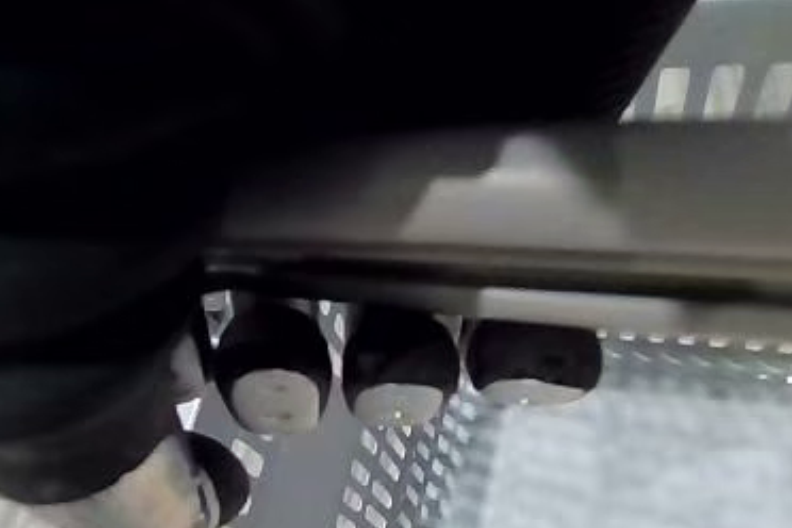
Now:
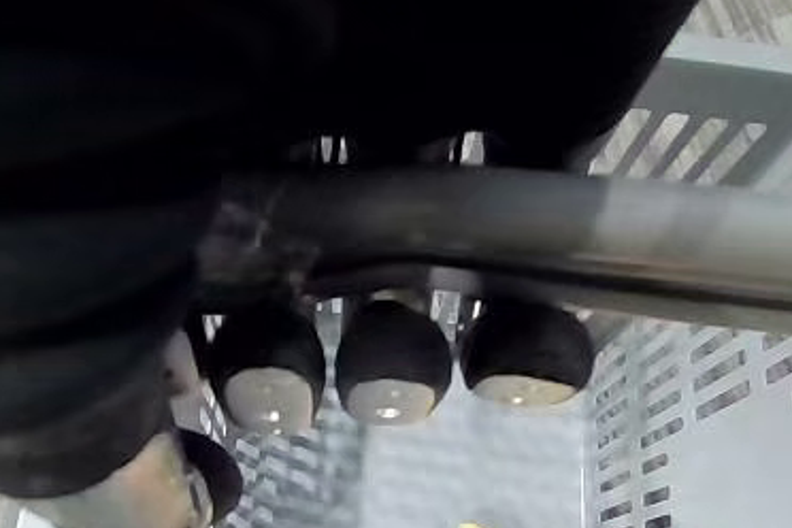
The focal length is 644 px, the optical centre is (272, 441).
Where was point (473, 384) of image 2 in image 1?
on the gripper
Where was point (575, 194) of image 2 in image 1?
moved
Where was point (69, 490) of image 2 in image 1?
on the gripper
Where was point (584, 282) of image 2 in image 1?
on the gripper
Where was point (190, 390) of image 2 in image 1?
on the gripper
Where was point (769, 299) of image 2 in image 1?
on the gripper
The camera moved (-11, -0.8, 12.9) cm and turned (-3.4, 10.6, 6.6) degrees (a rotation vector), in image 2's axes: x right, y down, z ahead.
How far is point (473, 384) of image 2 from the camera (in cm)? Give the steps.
In image 1: it moves with the camera, so can't triangulate
Depth by eye ≈ 9.9 cm
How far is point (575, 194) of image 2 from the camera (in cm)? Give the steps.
In image 1: it moved, so can't triangulate
Depth by eye ≈ 7.3 cm
